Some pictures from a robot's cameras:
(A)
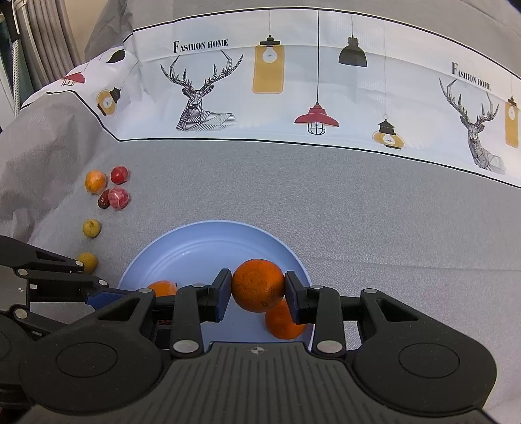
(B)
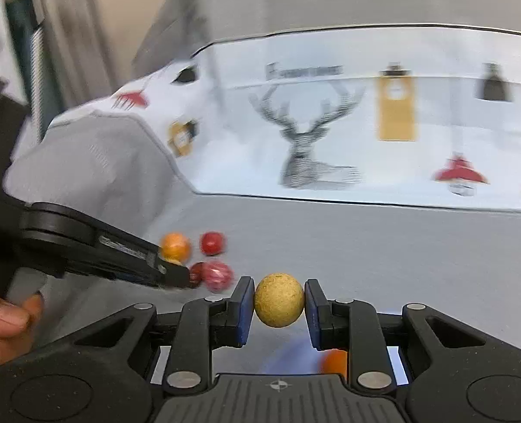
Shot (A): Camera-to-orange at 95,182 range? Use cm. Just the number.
33.0
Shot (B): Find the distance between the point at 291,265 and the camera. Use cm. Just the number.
36.0
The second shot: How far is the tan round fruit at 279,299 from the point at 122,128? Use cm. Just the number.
40.0
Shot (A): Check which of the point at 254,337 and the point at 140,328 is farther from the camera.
point at 254,337
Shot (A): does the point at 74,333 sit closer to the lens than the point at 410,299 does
Yes
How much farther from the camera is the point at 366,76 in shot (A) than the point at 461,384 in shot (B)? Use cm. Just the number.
33.2
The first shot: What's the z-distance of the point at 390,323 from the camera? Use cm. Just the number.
6.2
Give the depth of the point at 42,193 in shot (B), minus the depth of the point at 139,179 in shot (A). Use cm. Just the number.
-4.8
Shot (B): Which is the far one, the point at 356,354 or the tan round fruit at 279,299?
tan round fruit at 279,299
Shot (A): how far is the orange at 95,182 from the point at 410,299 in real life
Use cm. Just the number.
46.8
